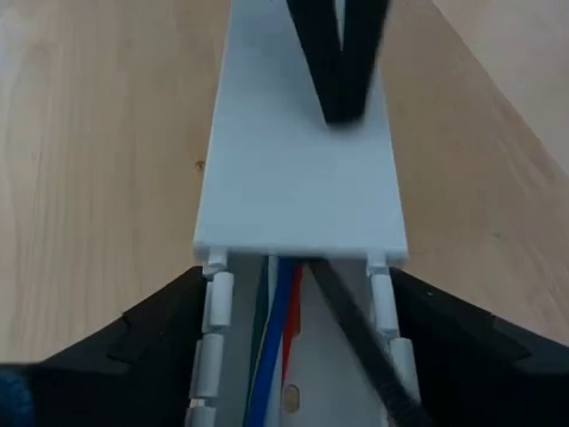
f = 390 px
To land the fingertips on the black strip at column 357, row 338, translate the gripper 1.1 centimeters to the right, 0.1 centimeters down and 2.3 centimeters back.
